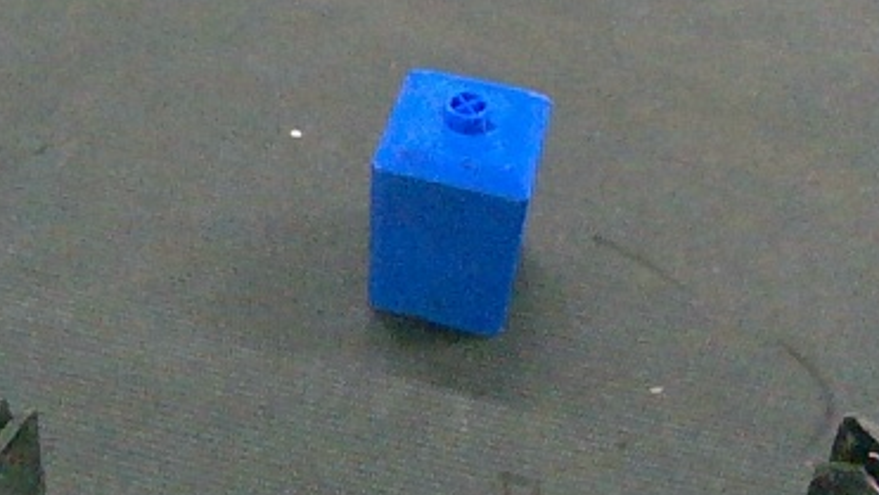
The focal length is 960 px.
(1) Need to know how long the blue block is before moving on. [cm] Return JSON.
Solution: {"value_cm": 7.9}
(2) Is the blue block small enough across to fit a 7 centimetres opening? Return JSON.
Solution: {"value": true}
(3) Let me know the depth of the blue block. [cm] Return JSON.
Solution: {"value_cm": 27.7}
